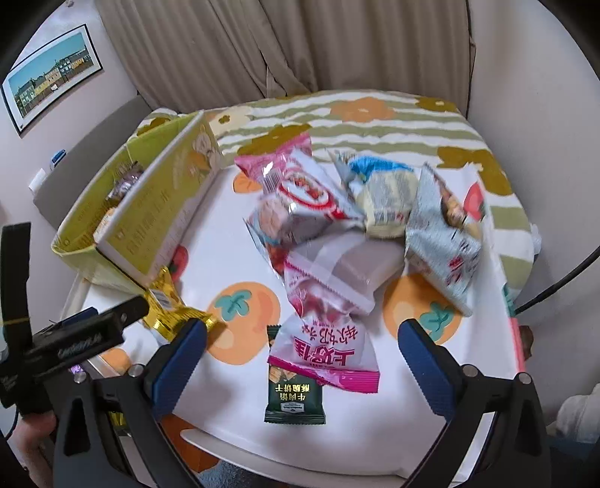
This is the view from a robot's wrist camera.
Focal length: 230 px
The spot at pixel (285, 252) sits 21.6 centimeters from the camera.
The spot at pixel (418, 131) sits 67.5 centimeters from the camera.
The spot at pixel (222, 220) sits 32.7 centimeters from the camera.
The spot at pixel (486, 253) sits 17.5 centimeters from the camera.
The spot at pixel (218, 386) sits 19.5 centimeters from the camera.
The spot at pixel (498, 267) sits 15.4 centimeters from the camera.
